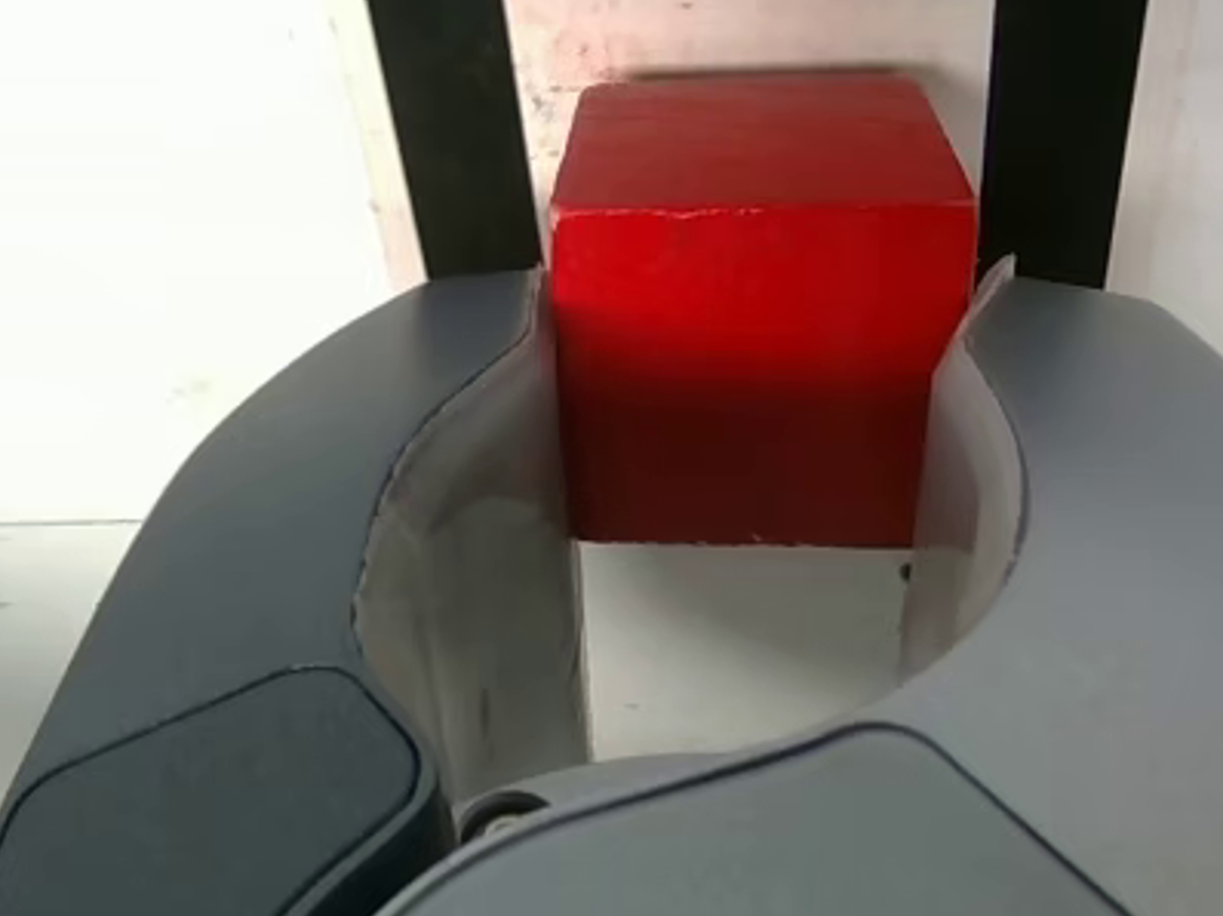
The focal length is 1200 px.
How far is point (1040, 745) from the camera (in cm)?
6.2
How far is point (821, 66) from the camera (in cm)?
15.5
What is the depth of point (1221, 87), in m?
0.151
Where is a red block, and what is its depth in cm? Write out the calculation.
Position in the image: (760, 232)
Edge pixels: (554, 310), (963, 310)
Size in the image = 963 − 554 = 409 px
Physical size ≈ 3.7 cm
Depth = focal length × physical size ÷ size in the image = 1200 × 3.7 ÷ 409 = 10.9 cm
